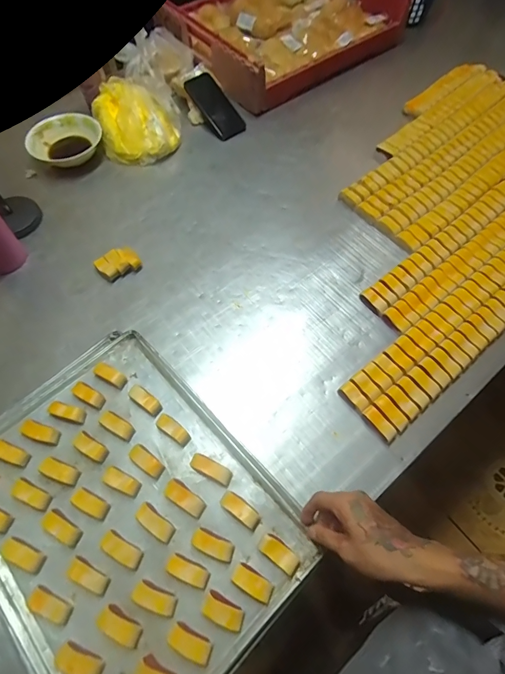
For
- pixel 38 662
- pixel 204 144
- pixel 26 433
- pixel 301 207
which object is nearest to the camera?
pixel 38 662

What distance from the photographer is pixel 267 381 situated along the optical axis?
64.7 centimetres

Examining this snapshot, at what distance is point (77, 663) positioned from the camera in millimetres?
434

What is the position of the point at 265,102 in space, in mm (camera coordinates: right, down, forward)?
(30, -568, 915)

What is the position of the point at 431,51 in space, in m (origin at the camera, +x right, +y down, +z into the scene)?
(0.571, -0.908, 1.202)

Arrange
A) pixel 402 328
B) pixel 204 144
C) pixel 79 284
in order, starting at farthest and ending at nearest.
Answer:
pixel 204 144 → pixel 79 284 → pixel 402 328

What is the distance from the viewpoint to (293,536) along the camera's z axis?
507mm

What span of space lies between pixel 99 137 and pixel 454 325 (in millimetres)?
868

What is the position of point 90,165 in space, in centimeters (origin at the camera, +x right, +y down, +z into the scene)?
(-37.8, -40.0, 88.0)

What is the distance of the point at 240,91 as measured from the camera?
92.8 cm

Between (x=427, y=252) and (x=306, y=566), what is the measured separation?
1.913 ft

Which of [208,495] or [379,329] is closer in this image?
[208,495]

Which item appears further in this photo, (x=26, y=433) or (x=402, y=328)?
(x=402, y=328)

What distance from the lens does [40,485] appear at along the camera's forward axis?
21.20 inches

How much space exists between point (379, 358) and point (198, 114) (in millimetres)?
728

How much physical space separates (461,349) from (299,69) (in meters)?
0.788

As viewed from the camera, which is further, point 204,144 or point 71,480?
point 204,144

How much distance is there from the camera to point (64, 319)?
698mm

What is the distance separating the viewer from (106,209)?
800 mm

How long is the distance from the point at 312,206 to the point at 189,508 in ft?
2.086

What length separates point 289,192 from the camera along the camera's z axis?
828mm

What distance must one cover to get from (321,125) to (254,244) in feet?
1.539

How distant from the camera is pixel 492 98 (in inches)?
36.06
